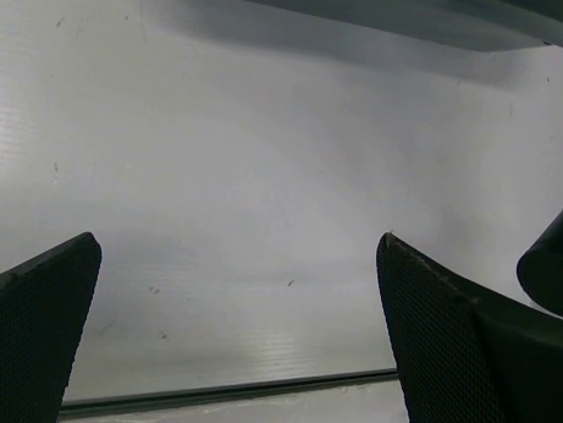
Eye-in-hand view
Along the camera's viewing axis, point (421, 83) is 543 millimetres out.
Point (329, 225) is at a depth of 481 millimetres.
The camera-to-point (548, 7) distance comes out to 535 millimetres.
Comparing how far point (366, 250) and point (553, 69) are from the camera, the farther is point (553, 69).
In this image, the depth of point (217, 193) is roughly 405 millimetres.
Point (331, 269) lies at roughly 487 millimetres from the camera.
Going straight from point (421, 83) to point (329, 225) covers 203 millimetres.
